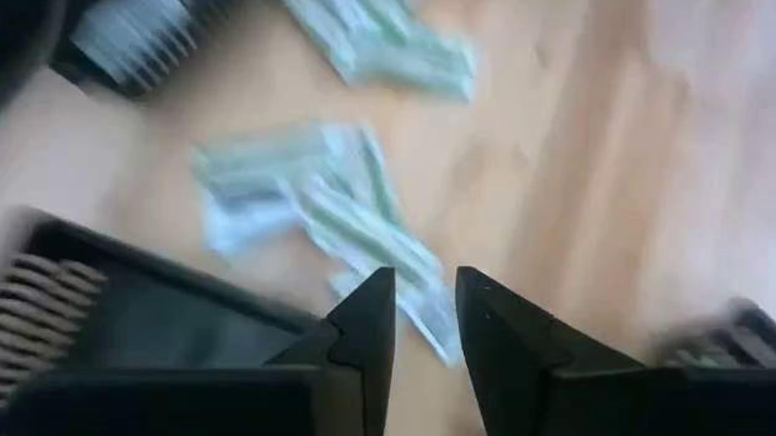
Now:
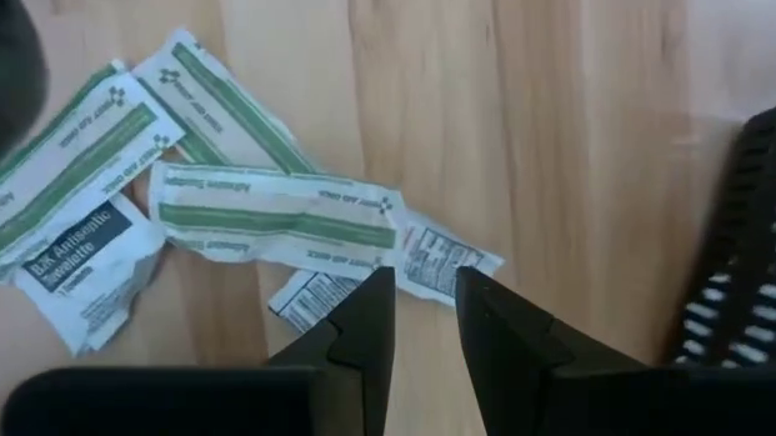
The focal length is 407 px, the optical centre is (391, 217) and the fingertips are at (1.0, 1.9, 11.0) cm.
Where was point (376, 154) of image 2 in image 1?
[437, 241]
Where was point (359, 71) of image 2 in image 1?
[447, 192]
